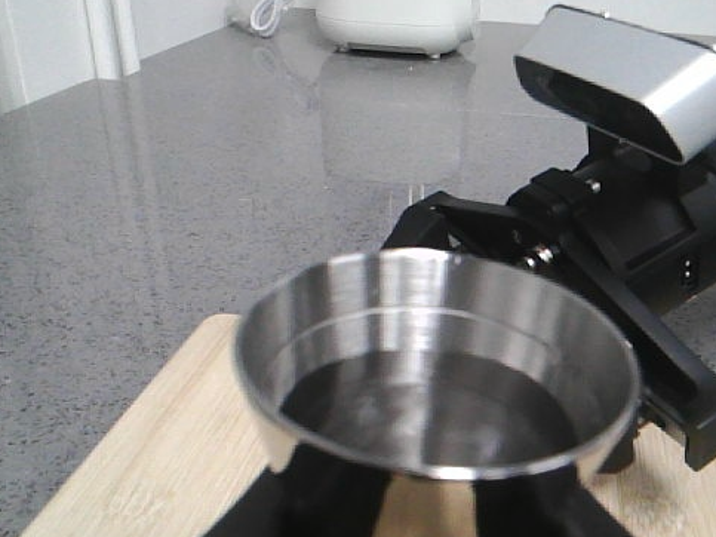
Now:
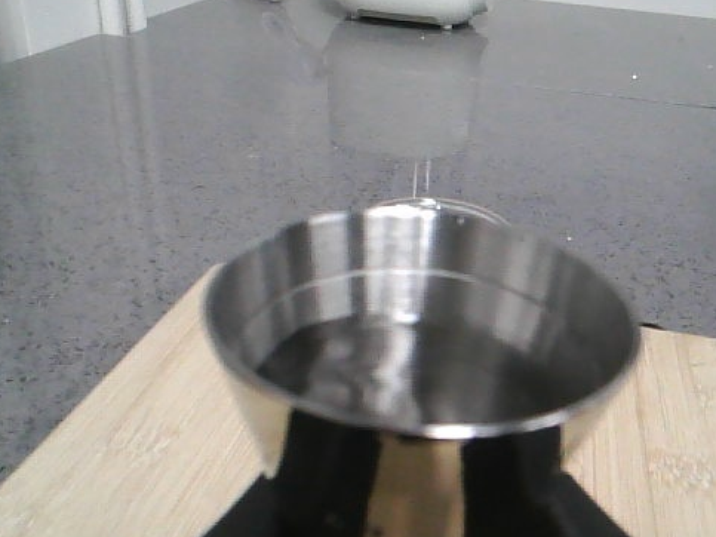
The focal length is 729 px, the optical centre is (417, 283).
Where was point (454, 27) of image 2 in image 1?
[441, 56]
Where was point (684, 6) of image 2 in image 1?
[669, 23]
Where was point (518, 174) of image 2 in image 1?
hidden
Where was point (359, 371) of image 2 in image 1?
moved
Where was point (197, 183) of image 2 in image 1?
[191, 230]
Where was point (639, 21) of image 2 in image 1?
hidden
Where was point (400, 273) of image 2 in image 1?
moved
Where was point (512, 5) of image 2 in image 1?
[499, 28]
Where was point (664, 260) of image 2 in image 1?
hidden
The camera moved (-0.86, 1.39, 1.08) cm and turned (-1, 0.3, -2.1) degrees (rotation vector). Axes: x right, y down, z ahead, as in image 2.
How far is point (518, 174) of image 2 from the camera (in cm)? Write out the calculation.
In image 1: hidden, so can't triangulate
Depth by eye ≈ 49.5 cm
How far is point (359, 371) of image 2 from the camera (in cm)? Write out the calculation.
In image 1: it moved, so can't triangulate
Depth by eye ≈ 11.8 cm
